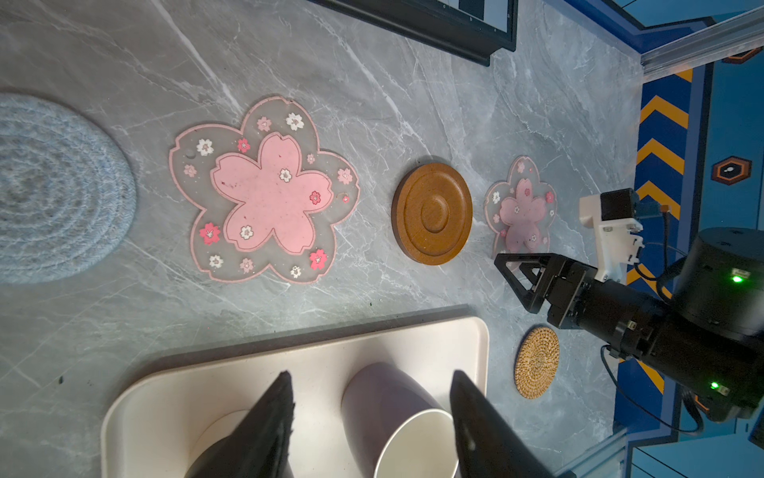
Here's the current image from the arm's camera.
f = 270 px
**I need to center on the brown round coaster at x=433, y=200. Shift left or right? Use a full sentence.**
For alignment with the brown round coaster at x=433, y=200, the direction of travel is right.

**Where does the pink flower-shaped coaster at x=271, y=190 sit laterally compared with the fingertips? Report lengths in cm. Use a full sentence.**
The lateral shift required before the jaws line up with the pink flower-shaped coaster at x=271, y=190 is 8.5cm to the left.

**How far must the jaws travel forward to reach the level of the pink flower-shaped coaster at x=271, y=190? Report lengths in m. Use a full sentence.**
Counting only the direction the gripper points, the pink flower-shaped coaster at x=271, y=190 is ahead of the jaw tips by 0.166m.

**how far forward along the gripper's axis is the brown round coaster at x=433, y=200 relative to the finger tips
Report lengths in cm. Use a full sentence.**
Ignoring sideways offset, the brown round coaster at x=433, y=200 is ahead of the fingertips along the tool axis by 23.0cm.

